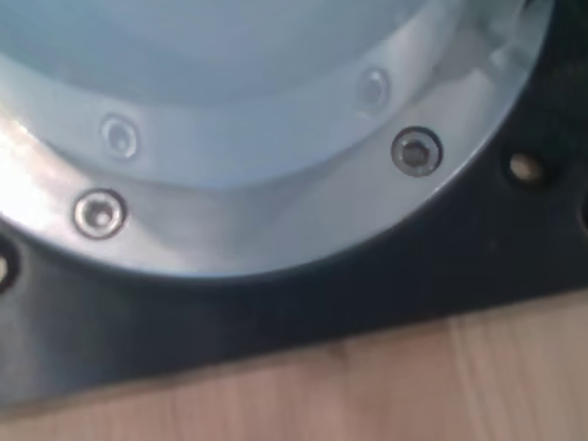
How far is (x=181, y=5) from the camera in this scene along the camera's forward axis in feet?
0.28

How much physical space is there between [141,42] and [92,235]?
2.96 inches

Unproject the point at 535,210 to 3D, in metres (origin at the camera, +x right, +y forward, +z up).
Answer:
(0.043, 0.180, 0.002)

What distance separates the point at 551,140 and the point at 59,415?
0.324 feet

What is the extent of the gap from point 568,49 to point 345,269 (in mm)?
52

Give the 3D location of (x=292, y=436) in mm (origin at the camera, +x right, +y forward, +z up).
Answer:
(0, 177, -38)

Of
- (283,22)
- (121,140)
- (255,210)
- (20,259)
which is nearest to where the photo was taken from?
(283,22)

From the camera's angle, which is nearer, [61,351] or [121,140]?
[121,140]

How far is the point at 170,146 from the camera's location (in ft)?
0.40

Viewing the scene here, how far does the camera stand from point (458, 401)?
0.585 ft

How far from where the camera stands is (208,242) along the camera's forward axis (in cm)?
16.3

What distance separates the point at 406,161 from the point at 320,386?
44 millimetres

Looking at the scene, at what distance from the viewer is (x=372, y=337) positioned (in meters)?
0.18

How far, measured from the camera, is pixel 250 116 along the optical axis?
0.11 m

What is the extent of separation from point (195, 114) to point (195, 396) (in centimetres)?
8.0

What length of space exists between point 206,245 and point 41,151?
29 mm

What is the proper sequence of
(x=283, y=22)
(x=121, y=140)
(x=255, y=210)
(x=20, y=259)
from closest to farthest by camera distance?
(x=283, y=22)
(x=121, y=140)
(x=255, y=210)
(x=20, y=259)

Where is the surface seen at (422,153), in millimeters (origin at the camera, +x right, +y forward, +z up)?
(19, 154, 10)

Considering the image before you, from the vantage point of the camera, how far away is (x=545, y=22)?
0.16 meters

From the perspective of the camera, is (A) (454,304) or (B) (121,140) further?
(A) (454,304)

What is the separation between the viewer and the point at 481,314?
182 millimetres

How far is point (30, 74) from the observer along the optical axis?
10.8cm

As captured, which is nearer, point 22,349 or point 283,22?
point 283,22
